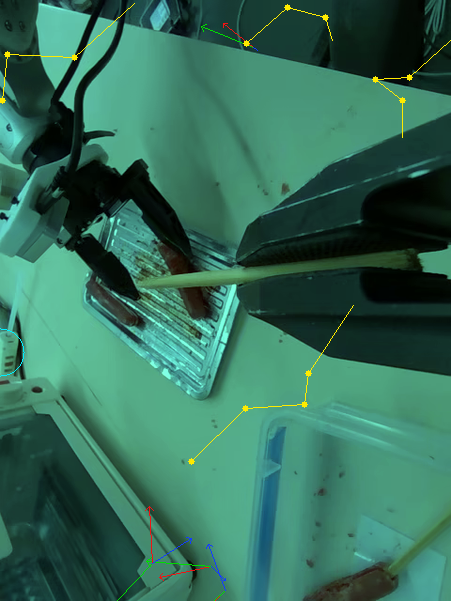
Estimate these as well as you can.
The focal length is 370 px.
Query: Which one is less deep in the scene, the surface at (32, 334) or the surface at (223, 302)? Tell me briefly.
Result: That's the surface at (223, 302).
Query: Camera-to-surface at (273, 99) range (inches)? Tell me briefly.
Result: Estimated at 10.9 in.
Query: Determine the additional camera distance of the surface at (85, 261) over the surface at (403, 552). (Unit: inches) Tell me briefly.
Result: Approximately 4.2 in.
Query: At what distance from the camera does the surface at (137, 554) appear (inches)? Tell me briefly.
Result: Roughly 12.9 in from the viewpoint.
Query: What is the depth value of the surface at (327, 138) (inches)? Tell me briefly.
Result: About 9.8 in from the camera.
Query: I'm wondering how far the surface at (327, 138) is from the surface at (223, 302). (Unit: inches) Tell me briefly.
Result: My estimate is 5.7 in.
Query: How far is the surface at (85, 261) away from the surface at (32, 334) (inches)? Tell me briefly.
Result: roughly 11.9 in
